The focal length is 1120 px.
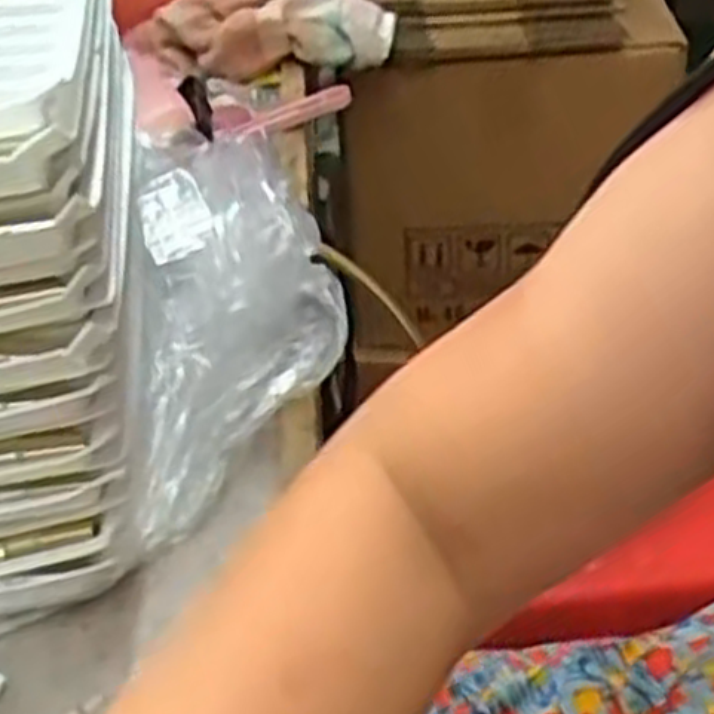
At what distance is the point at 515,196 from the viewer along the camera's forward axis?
1073 millimetres

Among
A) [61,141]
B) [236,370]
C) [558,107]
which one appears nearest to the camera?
[61,141]

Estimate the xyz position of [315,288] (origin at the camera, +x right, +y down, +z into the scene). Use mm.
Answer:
(-23, -37, 602)

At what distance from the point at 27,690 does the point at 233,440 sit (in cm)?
15.2

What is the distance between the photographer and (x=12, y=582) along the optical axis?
47.3cm

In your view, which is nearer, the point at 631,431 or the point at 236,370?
the point at 631,431

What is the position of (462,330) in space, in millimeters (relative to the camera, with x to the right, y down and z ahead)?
(33, -8, 351)

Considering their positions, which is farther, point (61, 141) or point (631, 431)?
point (61, 141)

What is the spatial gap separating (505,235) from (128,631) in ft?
2.275

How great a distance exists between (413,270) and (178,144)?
0.390 metres

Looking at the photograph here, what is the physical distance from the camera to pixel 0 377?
424 millimetres

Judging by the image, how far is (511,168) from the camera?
105.4 cm

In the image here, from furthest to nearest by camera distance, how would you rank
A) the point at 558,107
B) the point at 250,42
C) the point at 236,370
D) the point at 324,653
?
the point at 558,107 → the point at 250,42 → the point at 236,370 → the point at 324,653

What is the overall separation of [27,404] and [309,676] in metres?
0.181

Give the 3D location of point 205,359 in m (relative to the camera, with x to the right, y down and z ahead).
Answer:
(-0.076, 0.001, 0.558)

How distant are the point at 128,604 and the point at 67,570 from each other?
0.037 metres

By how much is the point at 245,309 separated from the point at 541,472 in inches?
11.26

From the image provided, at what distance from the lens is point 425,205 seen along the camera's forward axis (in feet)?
3.433

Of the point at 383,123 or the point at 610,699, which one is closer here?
the point at 610,699

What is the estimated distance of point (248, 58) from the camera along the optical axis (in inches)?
36.61

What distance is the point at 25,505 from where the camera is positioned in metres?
0.465

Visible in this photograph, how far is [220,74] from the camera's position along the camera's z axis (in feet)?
3.075

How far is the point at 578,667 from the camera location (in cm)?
47.3
